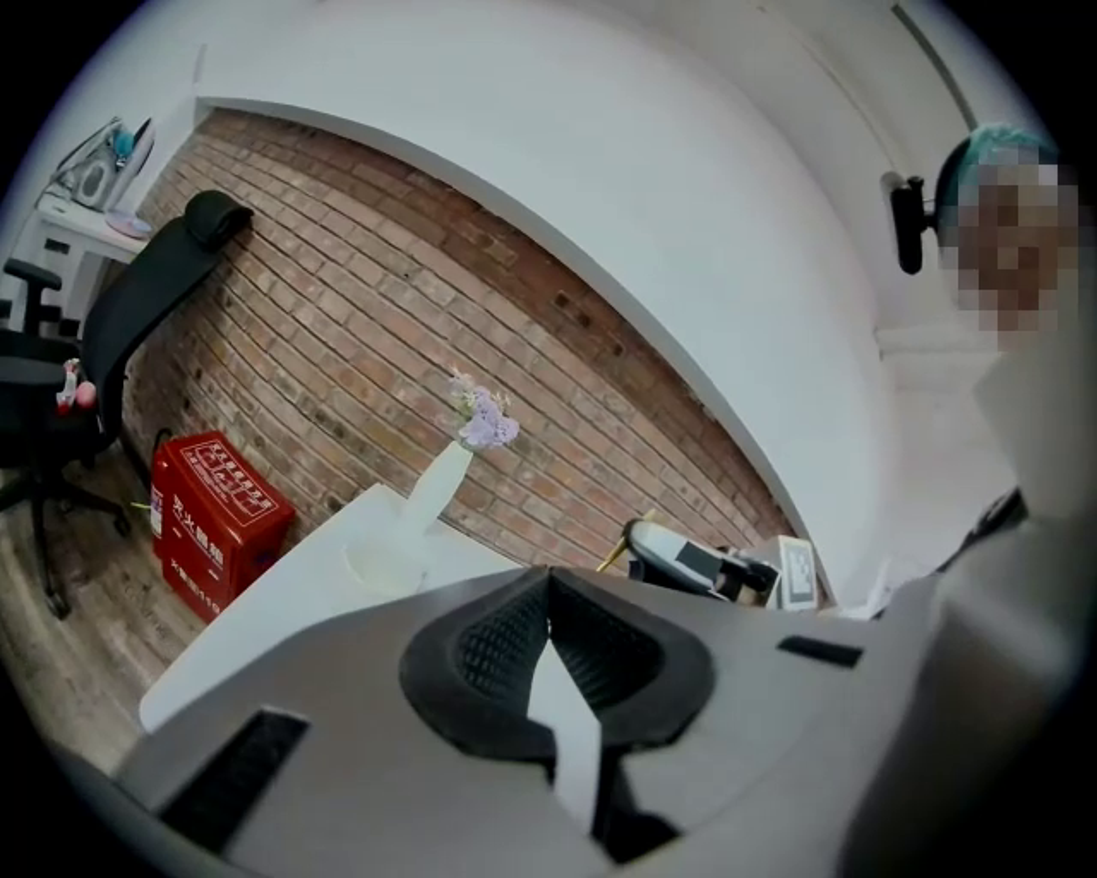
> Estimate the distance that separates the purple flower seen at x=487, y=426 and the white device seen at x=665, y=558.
~13.7 in
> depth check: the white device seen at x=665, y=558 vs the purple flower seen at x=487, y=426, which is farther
The purple flower
